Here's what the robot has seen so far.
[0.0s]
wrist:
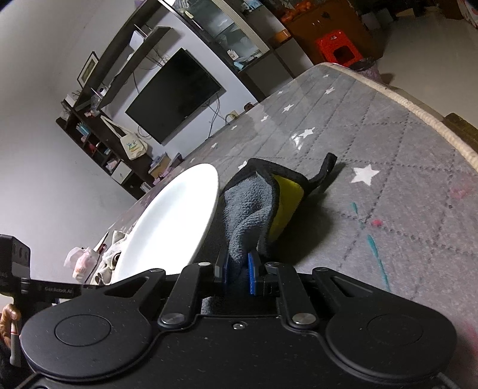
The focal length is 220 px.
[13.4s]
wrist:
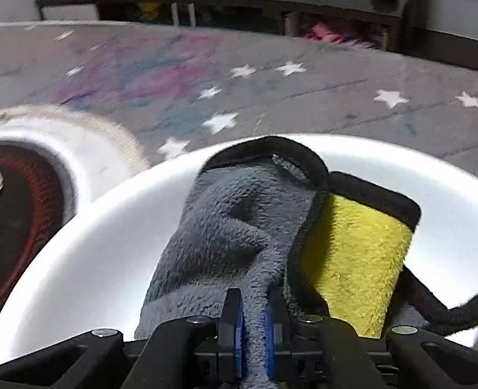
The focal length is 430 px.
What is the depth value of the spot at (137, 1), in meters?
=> 1.810 meters
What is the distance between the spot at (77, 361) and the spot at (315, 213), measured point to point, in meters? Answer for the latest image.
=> 0.087 meters
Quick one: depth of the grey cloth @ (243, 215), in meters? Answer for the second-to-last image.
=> 0.147 meters
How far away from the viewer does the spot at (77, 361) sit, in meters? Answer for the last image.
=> 0.073 meters
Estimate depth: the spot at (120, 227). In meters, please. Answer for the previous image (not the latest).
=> 0.697 meters
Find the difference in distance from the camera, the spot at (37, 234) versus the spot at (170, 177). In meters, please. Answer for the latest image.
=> 0.039 meters
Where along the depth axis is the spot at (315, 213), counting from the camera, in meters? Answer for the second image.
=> 0.136 meters
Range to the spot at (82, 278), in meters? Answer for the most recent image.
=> 0.165 meters
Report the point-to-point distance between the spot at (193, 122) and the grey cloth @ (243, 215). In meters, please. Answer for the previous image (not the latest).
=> 2.377 meters
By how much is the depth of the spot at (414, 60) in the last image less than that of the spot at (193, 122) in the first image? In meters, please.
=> 1.966 meters
